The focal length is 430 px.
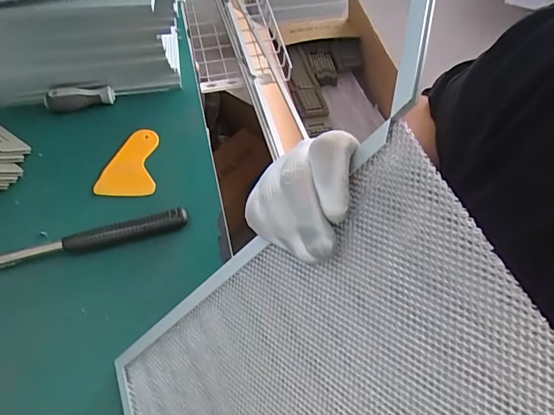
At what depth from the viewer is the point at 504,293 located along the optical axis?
0.204 m

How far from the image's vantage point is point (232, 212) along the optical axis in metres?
1.202

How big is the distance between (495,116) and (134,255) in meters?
0.373

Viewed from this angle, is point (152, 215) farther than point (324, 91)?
No

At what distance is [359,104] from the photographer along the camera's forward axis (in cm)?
111.7

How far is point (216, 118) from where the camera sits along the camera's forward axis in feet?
4.139

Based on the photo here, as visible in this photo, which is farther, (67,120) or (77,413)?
(67,120)

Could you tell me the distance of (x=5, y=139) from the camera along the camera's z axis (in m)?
0.535

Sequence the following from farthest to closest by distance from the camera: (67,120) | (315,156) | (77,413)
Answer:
(67,120) → (77,413) → (315,156)

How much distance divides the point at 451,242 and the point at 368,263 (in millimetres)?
50

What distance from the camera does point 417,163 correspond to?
0.238 m

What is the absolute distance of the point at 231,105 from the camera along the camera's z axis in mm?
1218

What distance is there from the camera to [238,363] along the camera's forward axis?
0.320 m

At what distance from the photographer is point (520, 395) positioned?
0.644ft

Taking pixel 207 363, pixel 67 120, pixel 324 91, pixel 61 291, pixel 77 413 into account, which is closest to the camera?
pixel 207 363

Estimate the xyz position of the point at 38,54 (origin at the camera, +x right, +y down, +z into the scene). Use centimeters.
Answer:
(-28.4, -18.3, 51.7)

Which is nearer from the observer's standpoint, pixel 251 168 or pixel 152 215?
pixel 152 215

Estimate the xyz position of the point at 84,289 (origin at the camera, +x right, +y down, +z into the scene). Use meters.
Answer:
(-0.202, 0.086, 0.456)

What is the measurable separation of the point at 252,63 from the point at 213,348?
710 millimetres

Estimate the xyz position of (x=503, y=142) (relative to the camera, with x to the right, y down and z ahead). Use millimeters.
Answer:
(135, -39, 258)

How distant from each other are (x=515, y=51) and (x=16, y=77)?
552mm

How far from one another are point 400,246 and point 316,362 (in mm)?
94

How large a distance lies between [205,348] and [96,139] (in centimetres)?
33.8
